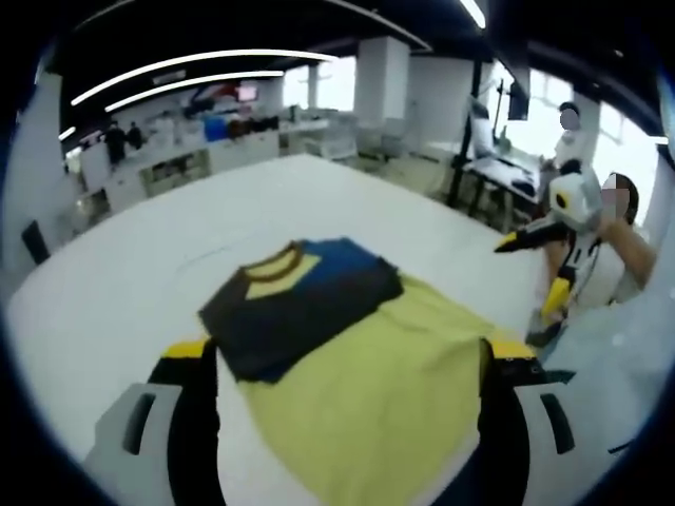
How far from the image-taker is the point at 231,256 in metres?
0.420

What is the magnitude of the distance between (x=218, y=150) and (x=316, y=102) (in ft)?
14.770

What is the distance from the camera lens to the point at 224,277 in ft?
1.212

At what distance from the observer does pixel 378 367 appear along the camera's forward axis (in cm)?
25.6

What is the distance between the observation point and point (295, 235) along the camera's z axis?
495 mm

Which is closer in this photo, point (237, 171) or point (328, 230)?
point (328, 230)

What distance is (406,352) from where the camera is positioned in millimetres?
273

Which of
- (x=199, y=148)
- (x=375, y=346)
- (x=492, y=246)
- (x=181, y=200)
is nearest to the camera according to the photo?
(x=375, y=346)

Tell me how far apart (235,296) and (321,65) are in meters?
6.479

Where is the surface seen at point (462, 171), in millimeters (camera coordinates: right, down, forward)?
(452, -290, 750)

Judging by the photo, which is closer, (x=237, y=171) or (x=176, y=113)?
(x=237, y=171)

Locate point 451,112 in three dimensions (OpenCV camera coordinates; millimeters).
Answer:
(2088, -2635, 3471)

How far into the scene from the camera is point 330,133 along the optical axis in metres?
2.068

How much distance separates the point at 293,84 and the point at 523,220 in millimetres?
6143

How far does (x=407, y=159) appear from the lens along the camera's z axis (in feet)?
13.967

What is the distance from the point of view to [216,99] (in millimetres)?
3940

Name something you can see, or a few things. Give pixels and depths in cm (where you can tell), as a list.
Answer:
- white desk [127,285]
- shirt [348,348]: 27.9 cm

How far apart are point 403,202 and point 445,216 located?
13.9 centimetres
